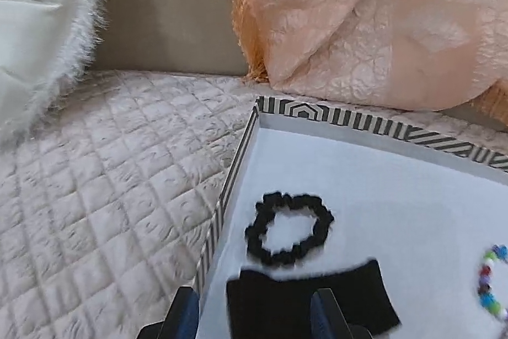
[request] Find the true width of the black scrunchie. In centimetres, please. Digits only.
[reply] 5.4
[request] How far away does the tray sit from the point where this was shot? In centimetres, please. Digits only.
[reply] 27.9
